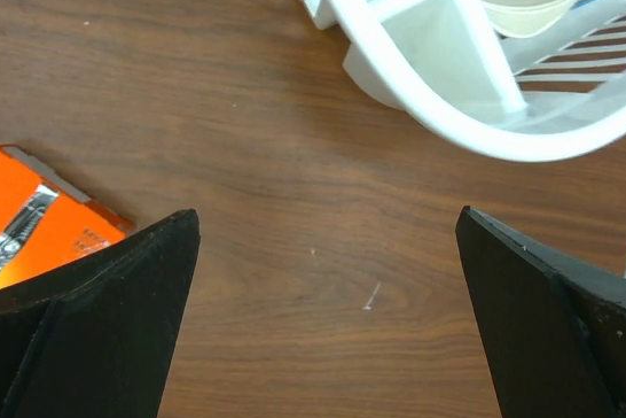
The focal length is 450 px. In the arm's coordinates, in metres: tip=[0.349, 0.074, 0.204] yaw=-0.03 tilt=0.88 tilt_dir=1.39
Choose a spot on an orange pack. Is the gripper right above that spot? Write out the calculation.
Orange pack: at (25, 223)
Going straight down, the gripper lands at: (284, 186)
Error right in the picture ≈ -0.165 m
Error up in the picture ≈ -0.020 m
Picture right, in the arm's axes = (cos(yaw), sin(yaw)) = (cos(-0.03), sin(-0.03)) = (1.000, -0.030)
Picture up, in the arm's axes = (-sin(yaw), cos(yaw)) = (0.030, 1.000)
Move = error right * picture right + error up * picture up = -0.165 * (1.000, -0.030) + (-0.020) * (0.030, 1.000) = (-0.166, -0.015) m
Goal = tip + move = (0.349, 0.074) + (-0.166, -0.015) = (0.183, 0.059) m
Distance to move = sqrt((-0.166)^2 + (-0.015)^2) = 0.167 m
Lined up (within 0.02 m)? 0.167 >= 0.02, so no
